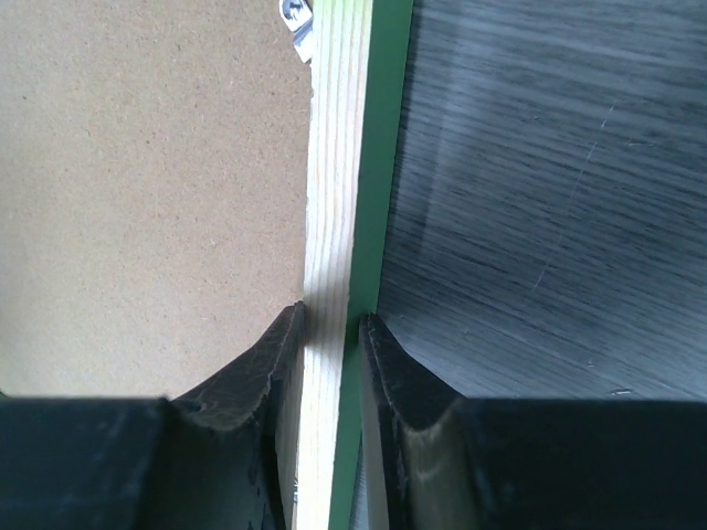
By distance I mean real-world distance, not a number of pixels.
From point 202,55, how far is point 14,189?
0.168m

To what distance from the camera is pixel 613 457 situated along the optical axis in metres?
0.032

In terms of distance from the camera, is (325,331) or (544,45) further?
(325,331)

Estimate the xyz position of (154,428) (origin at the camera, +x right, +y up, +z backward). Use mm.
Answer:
(-17, -14, -39)

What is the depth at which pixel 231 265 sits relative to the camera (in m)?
0.183

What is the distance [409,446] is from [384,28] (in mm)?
92

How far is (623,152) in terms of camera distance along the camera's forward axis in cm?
10.3

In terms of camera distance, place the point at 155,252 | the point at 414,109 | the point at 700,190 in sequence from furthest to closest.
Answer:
the point at 155,252 > the point at 414,109 > the point at 700,190

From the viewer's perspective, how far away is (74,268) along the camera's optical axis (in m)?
0.249

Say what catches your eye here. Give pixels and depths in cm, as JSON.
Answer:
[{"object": "rail", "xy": [340, 144], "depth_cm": 12.0}]

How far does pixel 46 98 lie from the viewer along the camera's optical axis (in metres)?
0.201

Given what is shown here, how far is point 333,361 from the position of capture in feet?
0.474

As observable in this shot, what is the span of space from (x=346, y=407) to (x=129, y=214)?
126 millimetres

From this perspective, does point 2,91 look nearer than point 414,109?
No

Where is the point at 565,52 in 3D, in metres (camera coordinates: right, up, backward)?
(0.045, 0.045, -0.101)

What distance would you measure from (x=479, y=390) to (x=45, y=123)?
0.213m

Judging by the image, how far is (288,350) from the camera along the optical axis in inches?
4.45

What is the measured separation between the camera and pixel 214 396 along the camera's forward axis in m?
0.080
